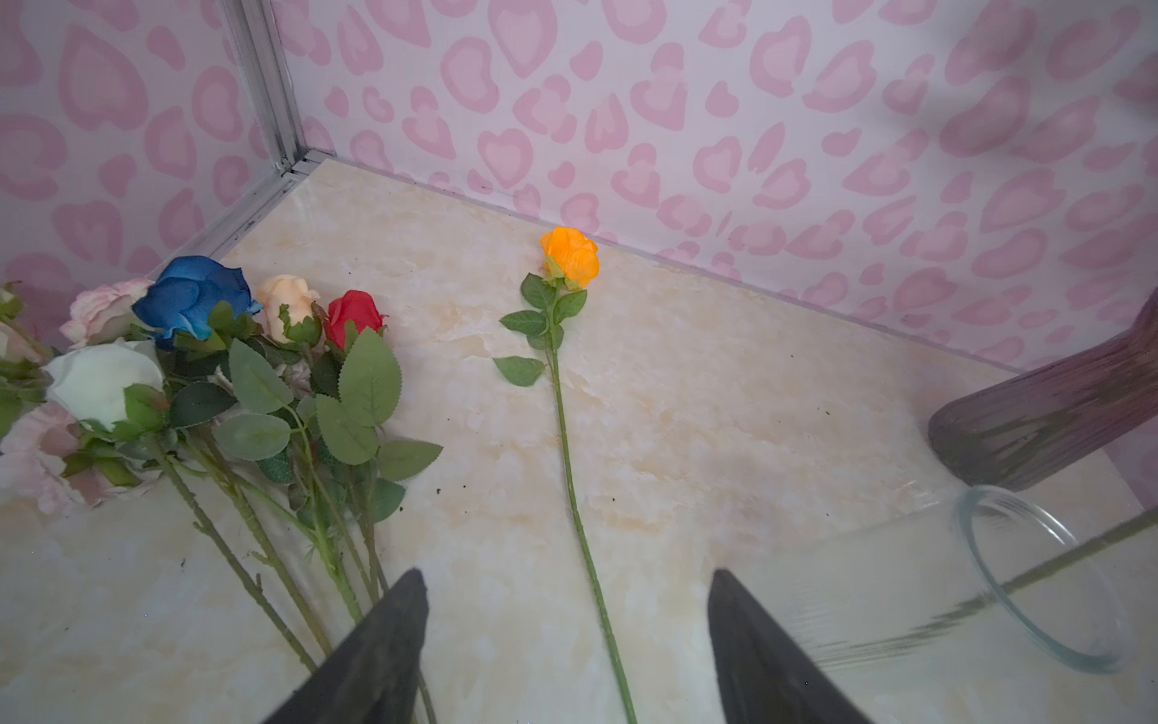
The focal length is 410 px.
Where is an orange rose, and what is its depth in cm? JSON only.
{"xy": [573, 252], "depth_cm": 46.3}
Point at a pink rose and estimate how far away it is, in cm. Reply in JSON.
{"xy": [102, 315], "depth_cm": 27.2}
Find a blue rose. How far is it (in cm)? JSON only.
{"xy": [195, 282], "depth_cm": 27.5}
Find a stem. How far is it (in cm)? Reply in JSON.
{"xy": [154, 448], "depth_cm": 25.5}
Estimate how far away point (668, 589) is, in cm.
32.3
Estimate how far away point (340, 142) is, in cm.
55.7
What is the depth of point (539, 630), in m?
0.289
